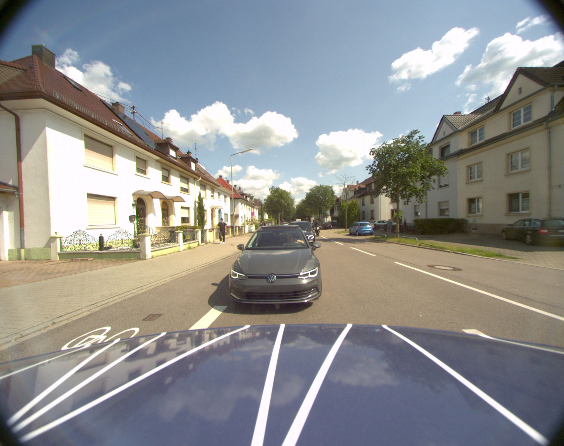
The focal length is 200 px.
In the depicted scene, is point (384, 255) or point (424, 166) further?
point (424, 166)

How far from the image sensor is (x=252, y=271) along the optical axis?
11.6ft

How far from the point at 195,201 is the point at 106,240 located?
10.6 m

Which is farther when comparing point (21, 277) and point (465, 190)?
point (465, 190)

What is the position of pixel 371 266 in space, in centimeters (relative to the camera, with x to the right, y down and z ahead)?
(319, 146, 712)

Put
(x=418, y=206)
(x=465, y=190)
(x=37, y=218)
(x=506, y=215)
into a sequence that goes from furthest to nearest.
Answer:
1. (x=418, y=206)
2. (x=465, y=190)
3. (x=506, y=215)
4. (x=37, y=218)

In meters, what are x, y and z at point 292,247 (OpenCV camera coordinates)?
(0.26, 0.60, 5.41)

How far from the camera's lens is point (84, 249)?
9174 millimetres

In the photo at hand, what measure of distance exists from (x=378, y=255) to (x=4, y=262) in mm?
15630

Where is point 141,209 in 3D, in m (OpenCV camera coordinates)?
(-9.48, -1.03, 13.29)

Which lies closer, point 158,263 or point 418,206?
point 158,263

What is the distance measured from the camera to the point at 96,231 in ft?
32.3

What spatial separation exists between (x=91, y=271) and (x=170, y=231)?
25.4 feet

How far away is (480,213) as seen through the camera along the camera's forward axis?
56.1ft

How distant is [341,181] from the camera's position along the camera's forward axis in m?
26.1

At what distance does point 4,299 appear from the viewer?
429 centimetres

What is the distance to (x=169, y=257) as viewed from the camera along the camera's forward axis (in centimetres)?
911

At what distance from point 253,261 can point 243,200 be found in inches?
1508

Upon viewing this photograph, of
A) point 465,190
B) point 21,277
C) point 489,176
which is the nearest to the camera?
point 21,277

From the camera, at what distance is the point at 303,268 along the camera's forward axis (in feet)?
11.8

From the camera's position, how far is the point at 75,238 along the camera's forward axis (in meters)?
8.86

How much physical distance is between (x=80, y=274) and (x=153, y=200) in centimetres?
876

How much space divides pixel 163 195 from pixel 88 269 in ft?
30.6
